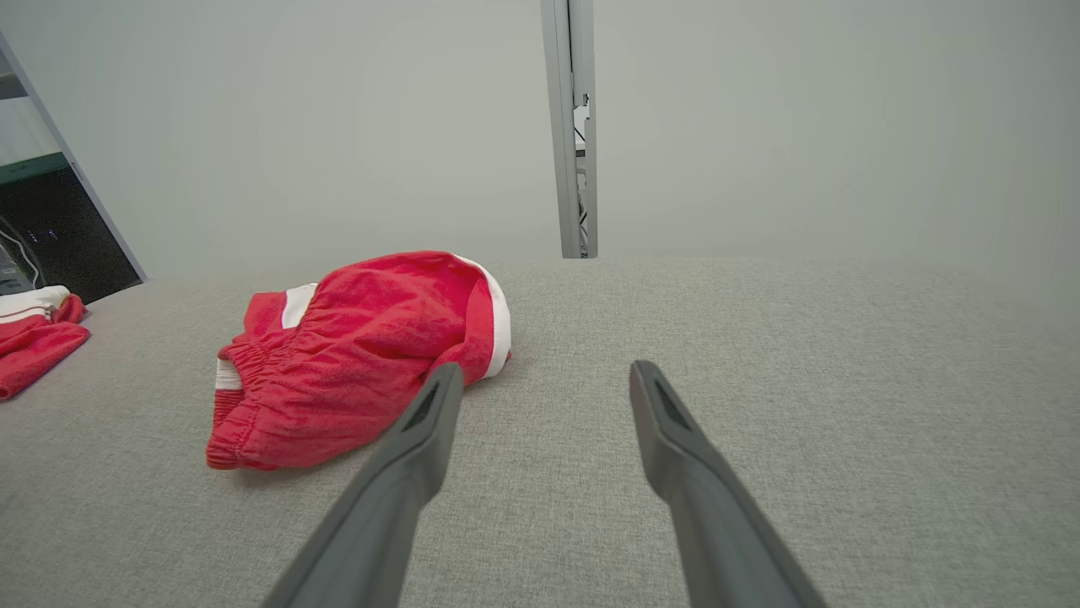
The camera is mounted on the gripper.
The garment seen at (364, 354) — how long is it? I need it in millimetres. ~176 mm
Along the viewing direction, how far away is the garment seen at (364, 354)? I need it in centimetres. ~21.1 cm
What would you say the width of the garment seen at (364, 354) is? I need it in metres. ~0.097 m
